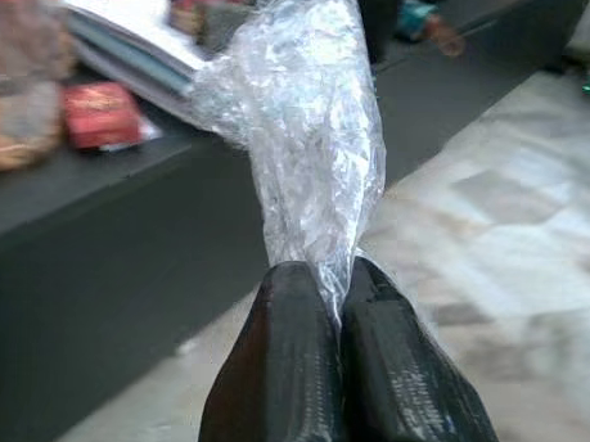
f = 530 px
[request] How far is the surface at (338, 86) from me, looking through this camera?
[reply] 11.7 cm.
[request] What's the distance from my viewpoint to the surface at (271, 114)?
[reply] 12.0 cm.
[request] Tell me the distance from the viewpoint to the surface at (352, 131).
[reply] 11.0 cm.
[request] Estimate the camera's range to the surface at (144, 410).
[reply] 90.1 cm.
[request] Okay, the surface at (409, 25) versus the surface at (112, 148): which one's closer to the camera?
[reply] The surface at (112, 148).
